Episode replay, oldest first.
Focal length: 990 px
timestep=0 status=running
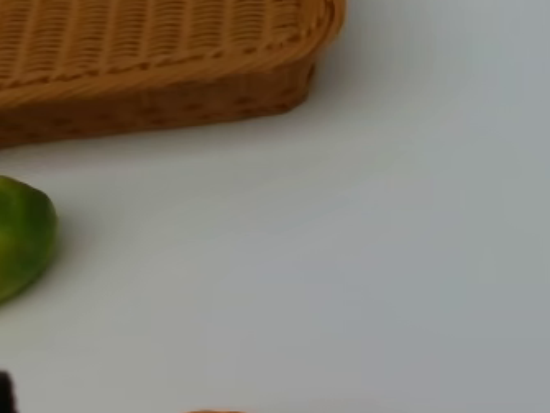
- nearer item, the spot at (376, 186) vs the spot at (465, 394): The spot at (465, 394)
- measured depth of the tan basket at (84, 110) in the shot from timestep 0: 52 cm
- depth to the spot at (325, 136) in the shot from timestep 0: 52 cm
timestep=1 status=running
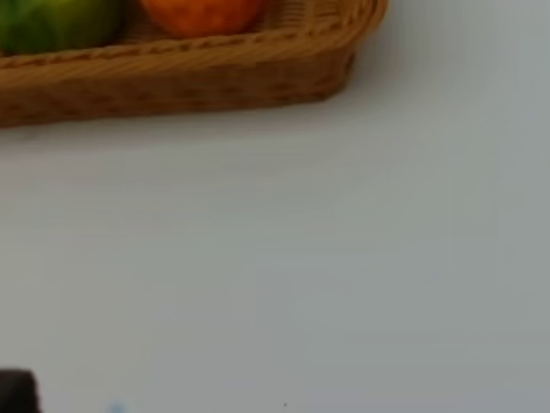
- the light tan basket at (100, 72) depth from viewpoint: 48 cm
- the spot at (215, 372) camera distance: 44 cm
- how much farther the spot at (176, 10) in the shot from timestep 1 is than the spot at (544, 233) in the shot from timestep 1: 9 cm
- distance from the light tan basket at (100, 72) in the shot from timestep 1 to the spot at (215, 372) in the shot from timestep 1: 16 cm
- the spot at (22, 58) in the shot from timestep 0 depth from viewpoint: 60 cm
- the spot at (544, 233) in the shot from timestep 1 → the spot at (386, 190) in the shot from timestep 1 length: 8 cm
